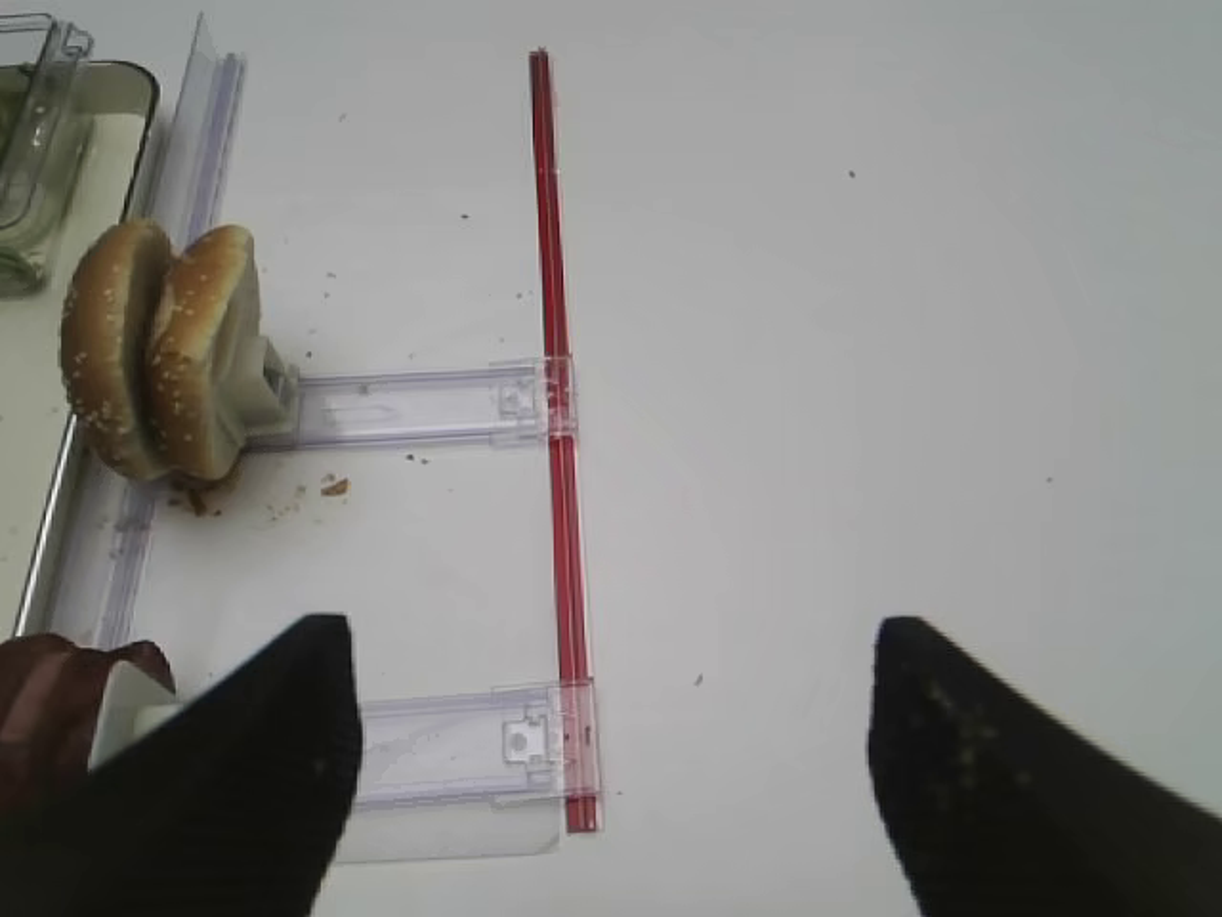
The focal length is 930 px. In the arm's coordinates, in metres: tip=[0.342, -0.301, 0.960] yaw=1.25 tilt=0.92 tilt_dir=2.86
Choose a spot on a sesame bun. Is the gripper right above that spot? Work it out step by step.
Sesame bun: at (111, 300)
Spot straight below the gripper: (635, 875)
Gap right in the picture ≈ -0.163 m
Gap up in the picture ≈ 0.154 m
Picture right, in the arm's axes = (cos(yaw), sin(yaw)) = (cos(1.25), sin(1.25)) = (0.315, 0.949)
Picture up, in the arm's axes = (-sin(yaw), cos(yaw)) = (-0.949, 0.315)
Move = gap right × picture right + gap up × picture up = -0.163 × (0.315, 0.949) + 0.154 × (-0.949, 0.315) = (-0.197, -0.106) m
Goal = tip + move = (0.342, -0.301) + (-0.197, -0.106) = (0.145, -0.407) m
Length of the move = √((-0.197)² + (-0.106)²) = 0.224 m
Lined up (within 0.02 m)? 0.224 ≥ 0.02, so no
